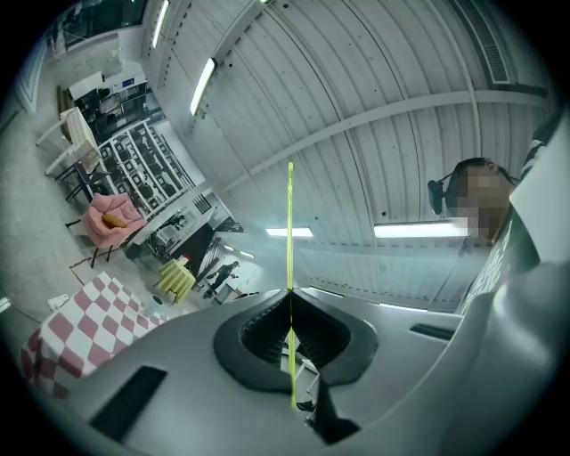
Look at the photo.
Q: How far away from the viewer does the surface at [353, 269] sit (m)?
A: ~2.955 metres
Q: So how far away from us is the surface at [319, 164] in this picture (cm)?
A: ~177.3 centimetres
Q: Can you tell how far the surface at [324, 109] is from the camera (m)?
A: ~1.239 metres
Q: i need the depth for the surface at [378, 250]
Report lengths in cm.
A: ~206.3 centimetres
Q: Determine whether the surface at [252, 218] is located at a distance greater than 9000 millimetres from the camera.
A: no
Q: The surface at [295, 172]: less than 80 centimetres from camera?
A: no
